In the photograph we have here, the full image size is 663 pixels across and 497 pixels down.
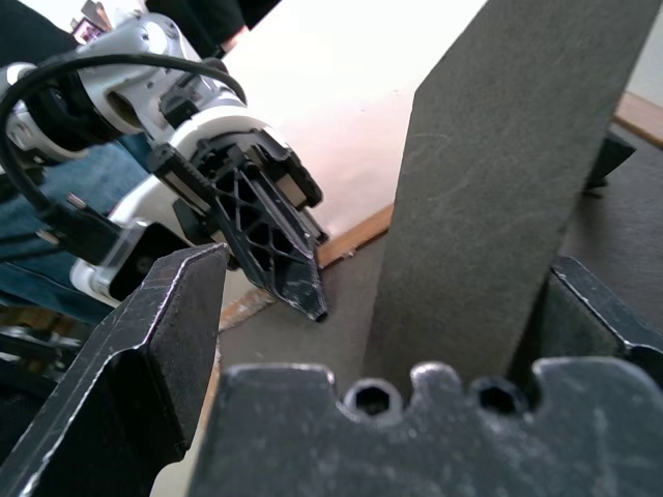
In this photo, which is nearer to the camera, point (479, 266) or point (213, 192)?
point (479, 266)

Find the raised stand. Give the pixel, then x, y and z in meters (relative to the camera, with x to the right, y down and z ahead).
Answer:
(498, 185), at (0.036, -0.013, 0.085)

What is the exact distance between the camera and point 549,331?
75 millimetres

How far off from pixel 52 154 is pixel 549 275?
284 mm

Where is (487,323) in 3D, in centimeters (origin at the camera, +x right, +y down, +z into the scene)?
(3.3, 1.5, 8.3)

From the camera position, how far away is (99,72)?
0.221 metres

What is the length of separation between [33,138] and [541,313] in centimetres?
28.2

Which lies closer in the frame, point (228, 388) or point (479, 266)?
point (228, 388)

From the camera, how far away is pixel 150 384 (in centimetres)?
6.1

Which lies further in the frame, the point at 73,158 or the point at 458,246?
the point at 73,158

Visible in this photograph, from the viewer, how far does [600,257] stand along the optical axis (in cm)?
12.5

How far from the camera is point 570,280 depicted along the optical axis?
2.89 inches

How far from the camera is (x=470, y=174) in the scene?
0.308ft

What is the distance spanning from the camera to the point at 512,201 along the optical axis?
0.266ft

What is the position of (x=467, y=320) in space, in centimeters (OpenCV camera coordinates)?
(3.1, 1.6, 8.8)

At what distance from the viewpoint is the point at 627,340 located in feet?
0.203
